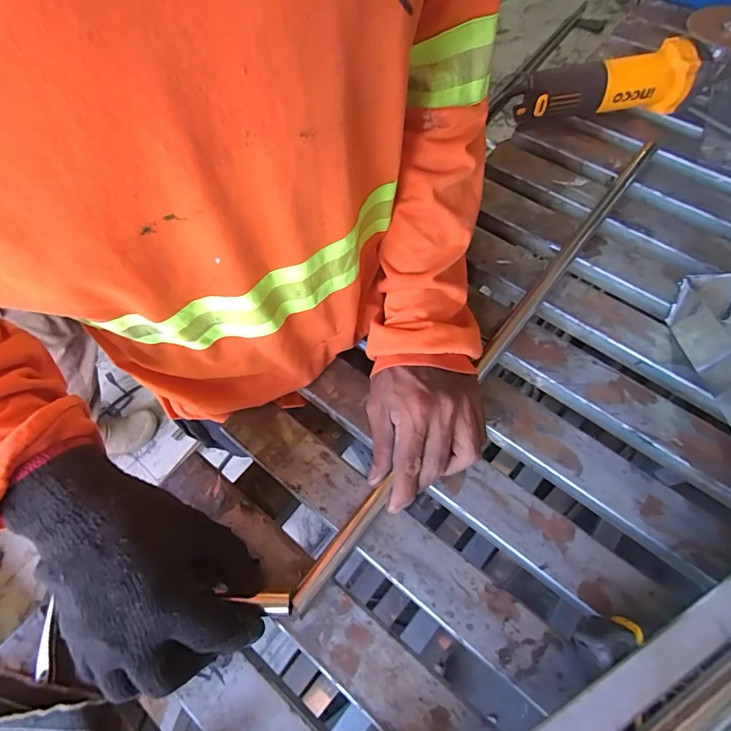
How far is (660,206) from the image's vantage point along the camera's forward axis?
1.619 ft

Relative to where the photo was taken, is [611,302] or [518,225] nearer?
[611,302]

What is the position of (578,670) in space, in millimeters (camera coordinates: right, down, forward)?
(146, 209, 285)

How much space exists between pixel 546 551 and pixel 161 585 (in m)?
0.274

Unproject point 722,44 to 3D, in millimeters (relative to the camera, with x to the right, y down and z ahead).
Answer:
(422, -380, 493)

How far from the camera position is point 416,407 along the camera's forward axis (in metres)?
0.317

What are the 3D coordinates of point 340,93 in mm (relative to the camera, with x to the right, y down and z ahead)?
(-12, -130, 199)

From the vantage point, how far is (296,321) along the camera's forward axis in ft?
1.053

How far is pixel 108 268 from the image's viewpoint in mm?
206

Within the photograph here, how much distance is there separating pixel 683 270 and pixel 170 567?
1.804 feet

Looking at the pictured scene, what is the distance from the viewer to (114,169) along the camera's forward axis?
0.170 metres

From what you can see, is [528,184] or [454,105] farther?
[528,184]

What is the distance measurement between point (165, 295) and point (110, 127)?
10.2 cm

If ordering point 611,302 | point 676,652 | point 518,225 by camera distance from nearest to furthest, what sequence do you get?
point 676,652 → point 611,302 → point 518,225

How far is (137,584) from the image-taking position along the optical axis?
0.778ft

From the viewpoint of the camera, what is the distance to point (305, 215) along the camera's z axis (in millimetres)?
242

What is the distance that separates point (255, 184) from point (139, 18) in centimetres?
7.8

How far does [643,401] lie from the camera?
38.0 centimetres

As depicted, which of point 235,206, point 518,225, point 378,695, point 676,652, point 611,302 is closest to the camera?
point 235,206

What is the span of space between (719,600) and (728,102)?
2.125 feet

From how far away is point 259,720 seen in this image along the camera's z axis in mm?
283

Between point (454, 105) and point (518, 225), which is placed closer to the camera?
point (454, 105)

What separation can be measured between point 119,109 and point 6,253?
0.086 meters
